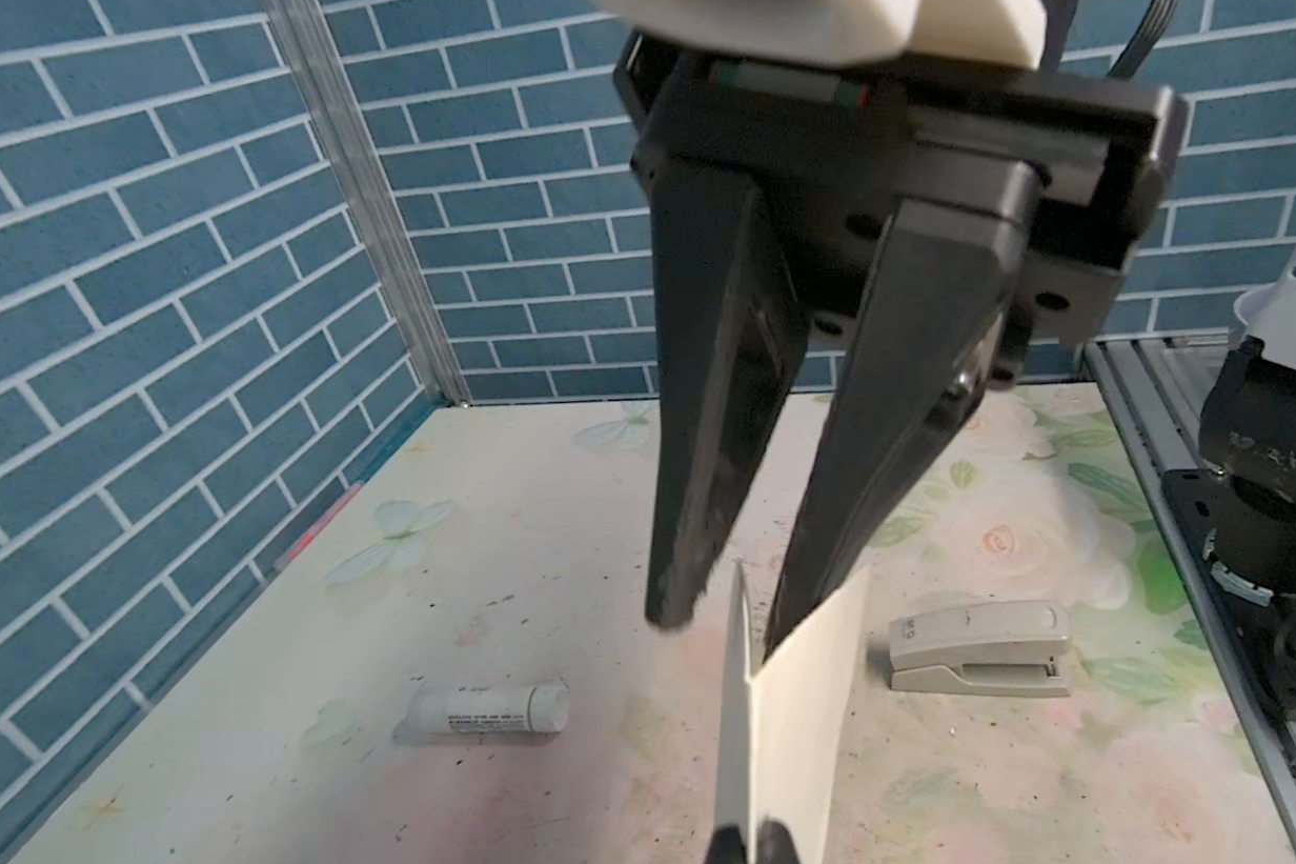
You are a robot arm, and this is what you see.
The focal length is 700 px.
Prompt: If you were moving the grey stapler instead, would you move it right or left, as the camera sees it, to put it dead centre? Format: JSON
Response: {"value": "left"}

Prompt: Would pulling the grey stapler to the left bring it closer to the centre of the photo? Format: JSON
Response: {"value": "yes"}

